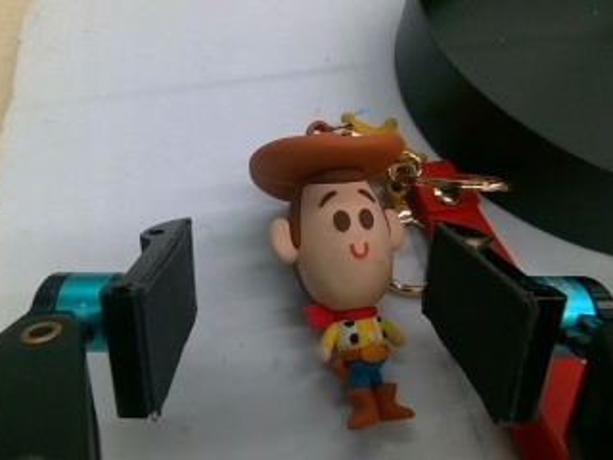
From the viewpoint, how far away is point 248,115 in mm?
146

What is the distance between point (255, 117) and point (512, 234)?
0.090 m

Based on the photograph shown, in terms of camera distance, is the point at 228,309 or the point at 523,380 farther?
the point at 228,309

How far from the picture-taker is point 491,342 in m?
0.071

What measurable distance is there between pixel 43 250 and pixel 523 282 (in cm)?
12.4

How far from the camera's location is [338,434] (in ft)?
0.327

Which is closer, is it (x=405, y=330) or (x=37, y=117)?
(x=405, y=330)

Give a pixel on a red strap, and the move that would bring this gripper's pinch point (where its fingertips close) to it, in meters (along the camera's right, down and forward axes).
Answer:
(456, 206), offset (0.043, -0.014, 0.008)

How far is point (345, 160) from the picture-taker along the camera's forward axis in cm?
10.0

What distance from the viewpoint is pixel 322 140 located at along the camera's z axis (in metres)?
0.097

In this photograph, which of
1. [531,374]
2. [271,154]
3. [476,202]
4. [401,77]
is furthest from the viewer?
[401,77]

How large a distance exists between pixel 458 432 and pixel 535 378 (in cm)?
4.4

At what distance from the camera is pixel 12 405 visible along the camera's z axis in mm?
43

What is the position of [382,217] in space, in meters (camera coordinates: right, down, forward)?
(0.018, -0.003, 0.105)

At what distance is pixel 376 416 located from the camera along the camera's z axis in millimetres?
95

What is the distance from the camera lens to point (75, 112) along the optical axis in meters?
0.144

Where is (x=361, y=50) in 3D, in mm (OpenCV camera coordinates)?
(21, -70, 164)

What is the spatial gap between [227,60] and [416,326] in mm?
118
